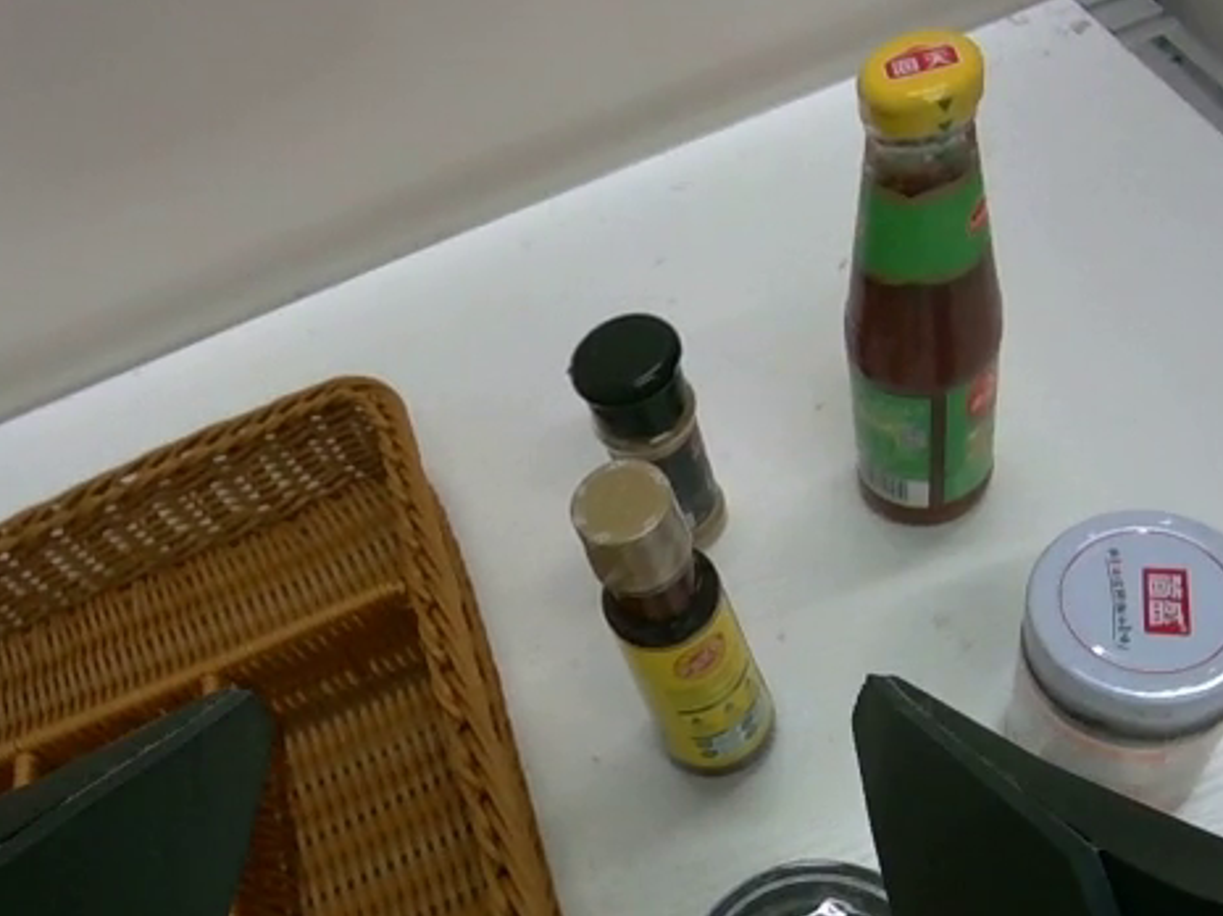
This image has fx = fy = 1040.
1. how wide the yellow cap at (921, 77) is?
Around 3.2cm, I'd say.
2. Determine whether the dark bottle at (671, 617) is narrower than 7cm. (Y/N)
Y.
3. Between the dark bottle at (671, 617) and the small black-capped bottle at (624, 367), what's the distance?
About 10.5cm apart.
4. Depth comparison between the small black-capped bottle at (624, 367) and the yellow cap at (921, 77): which is farther?
The small black-capped bottle.
